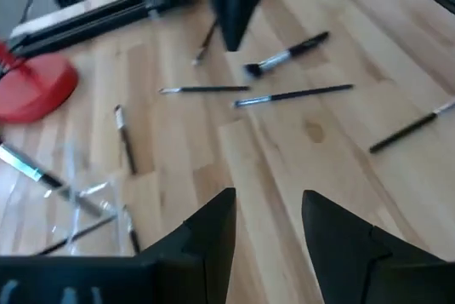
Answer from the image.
Input: Straight-line from the fingertips, is the small brush near (256,69) further than 20 inches away? True or false?
Output: False.
Input: What is the camera-frame offset (left/right, up/down, forward/back) of the small brush near (256,69) relative to the thin dark-handled brush near (263,99)?
Output: 0.3 inches left / 1.8 inches up / 0.7 inches forward.
